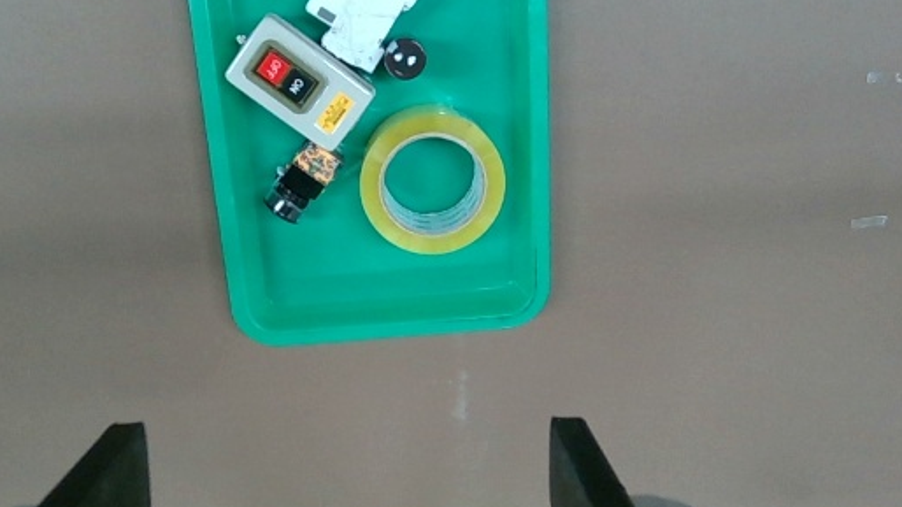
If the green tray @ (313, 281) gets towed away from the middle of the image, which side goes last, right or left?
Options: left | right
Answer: right
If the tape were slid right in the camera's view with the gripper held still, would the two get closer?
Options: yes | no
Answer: no
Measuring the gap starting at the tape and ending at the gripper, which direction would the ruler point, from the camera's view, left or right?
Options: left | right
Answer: left
